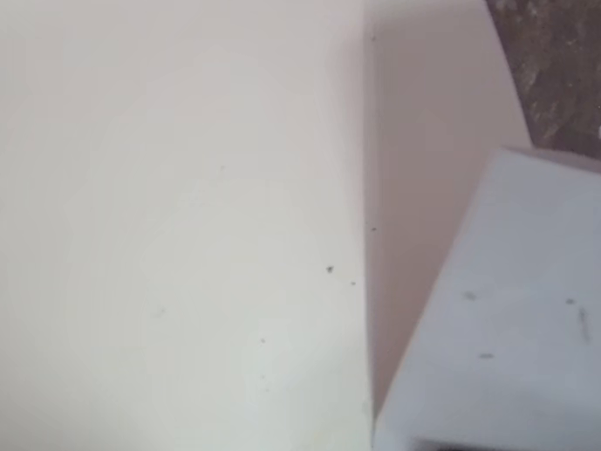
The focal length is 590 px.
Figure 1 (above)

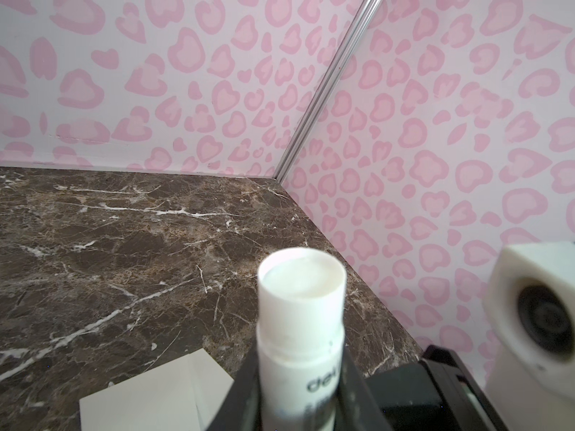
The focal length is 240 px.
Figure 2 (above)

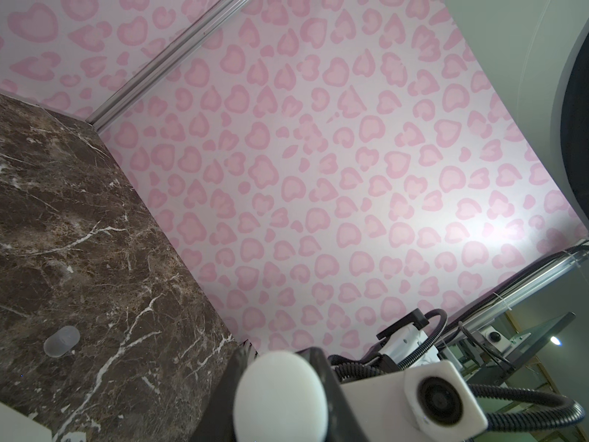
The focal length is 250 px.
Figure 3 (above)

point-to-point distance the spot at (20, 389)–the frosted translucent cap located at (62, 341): 1.9 inches
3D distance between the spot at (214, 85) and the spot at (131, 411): 27.3 inches
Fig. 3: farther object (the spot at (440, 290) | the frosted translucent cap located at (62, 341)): the spot at (440, 290)
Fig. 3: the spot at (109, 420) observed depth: 11.5 inches
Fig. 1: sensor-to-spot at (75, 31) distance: 3.2 inches
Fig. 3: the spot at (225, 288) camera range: 28.5 inches
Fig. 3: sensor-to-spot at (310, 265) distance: 28.7 inches
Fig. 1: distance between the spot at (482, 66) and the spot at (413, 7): 1.4 inches
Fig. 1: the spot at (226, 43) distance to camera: 4.1 inches
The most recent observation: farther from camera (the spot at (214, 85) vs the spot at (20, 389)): the spot at (214, 85)
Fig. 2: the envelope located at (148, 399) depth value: 10.7 inches
